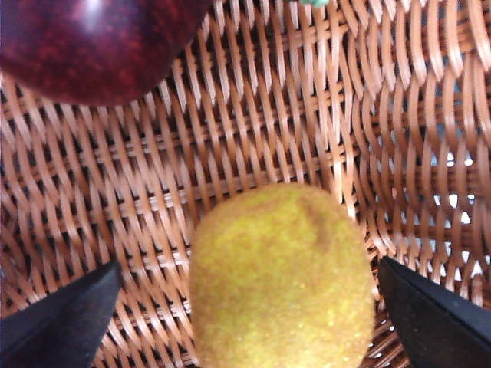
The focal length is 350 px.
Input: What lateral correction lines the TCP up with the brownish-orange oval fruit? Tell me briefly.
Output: Approximately 7 millimetres right.
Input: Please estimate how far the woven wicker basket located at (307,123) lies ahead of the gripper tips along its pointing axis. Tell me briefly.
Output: Close to 30 millimetres.
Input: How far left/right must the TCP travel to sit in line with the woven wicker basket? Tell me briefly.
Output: Best guess: 21 millimetres right.
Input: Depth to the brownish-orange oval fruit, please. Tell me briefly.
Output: About 92 millimetres from the camera.
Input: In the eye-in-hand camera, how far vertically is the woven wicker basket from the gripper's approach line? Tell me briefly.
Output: Target offset 46 millimetres up.
